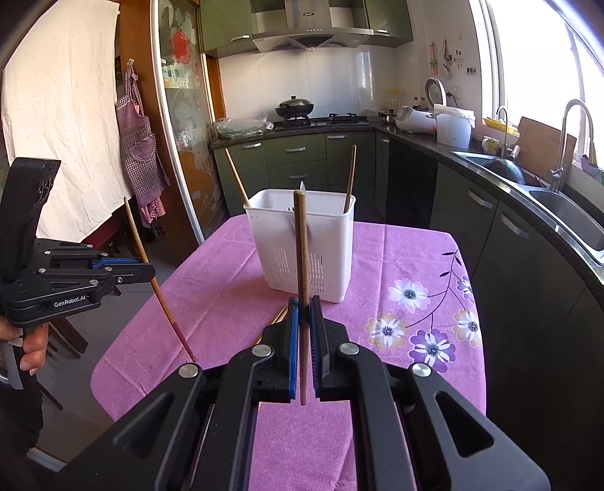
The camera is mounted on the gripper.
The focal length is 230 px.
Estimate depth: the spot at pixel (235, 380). Roughly 0.065 m from the viewpoint.
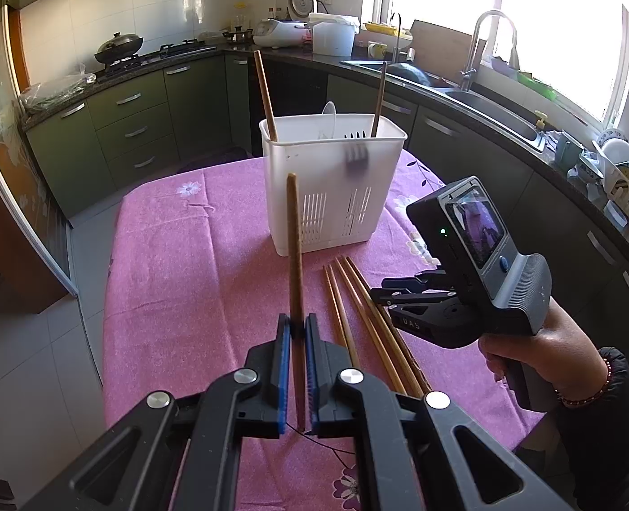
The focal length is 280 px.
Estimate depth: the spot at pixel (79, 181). Roughly 1.159 m from the viewpoint.
